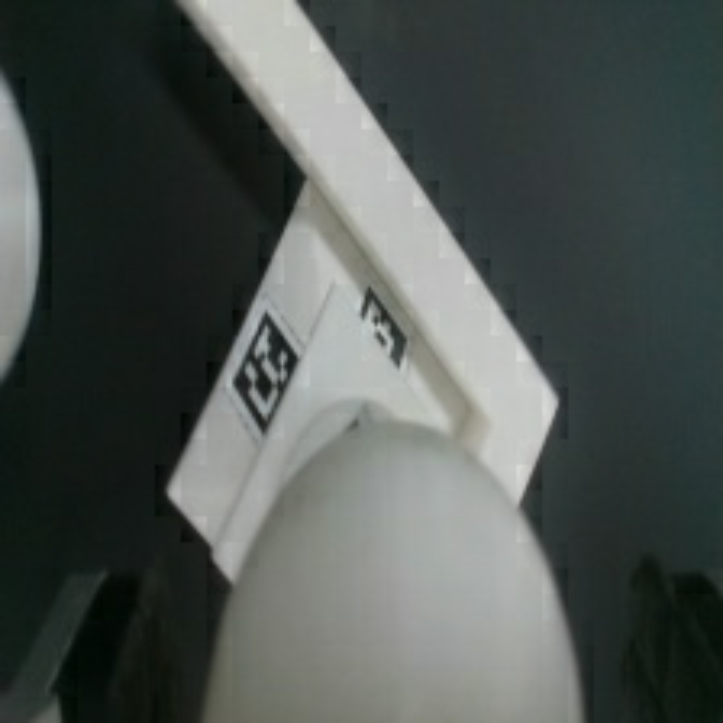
what is distance between the rail at 356,162 and point 627,208
=> 137mm.
What's the as-the-crow-flies distance from point 379,317 to the white rounded bulb at 372,566?
=> 125mm.
Compare the depth of the white rounded bulb at 372,566 and the rail at 356,162; which is closer to the camera?
=> The white rounded bulb.
What is the range offset of point 592,343 behind point 192,624?
=> 33mm.
